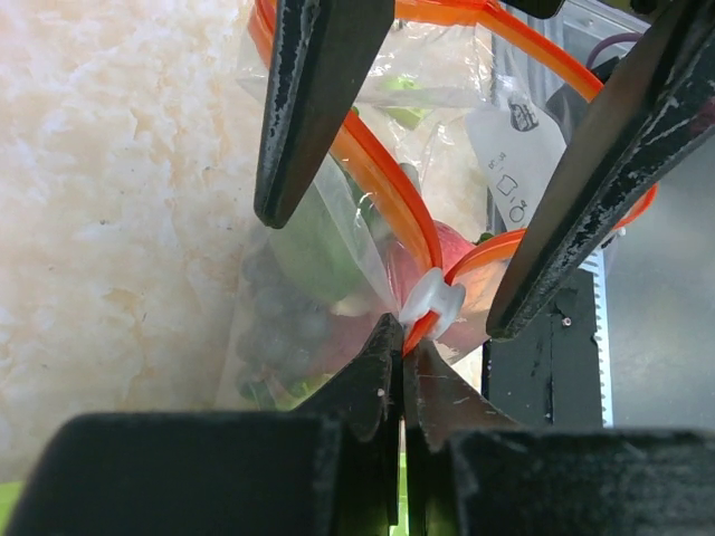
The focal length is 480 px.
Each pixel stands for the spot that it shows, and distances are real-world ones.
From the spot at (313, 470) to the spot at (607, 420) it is 18 inches.
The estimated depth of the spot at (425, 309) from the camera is 4 inches.
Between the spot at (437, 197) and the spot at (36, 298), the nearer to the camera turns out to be the spot at (36, 298).
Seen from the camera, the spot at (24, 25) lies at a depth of 15 inches.
